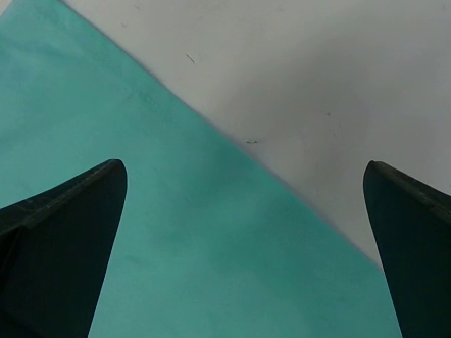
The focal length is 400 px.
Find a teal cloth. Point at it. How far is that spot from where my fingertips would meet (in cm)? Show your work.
Where the fingertips would meet: pixel (236, 163), depth: about 14.9 cm
Teal cloth: pixel (224, 270), depth: about 23.0 cm
Ahead = object depth - fingertip depth = 23.0 - 14.9 = 8.1 cm
Right of the fingertips: about -0.8 cm
Down from the fingertips: about 7.1 cm
Straight-line distance = sqrt(ahead^2 + right^2 + down^2) = sqrt(8.1^2 + (-0.8)^2 + 7.1^2) = 10.8 cm
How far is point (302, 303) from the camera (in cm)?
22.8
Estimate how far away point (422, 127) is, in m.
0.234
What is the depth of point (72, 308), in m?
0.106
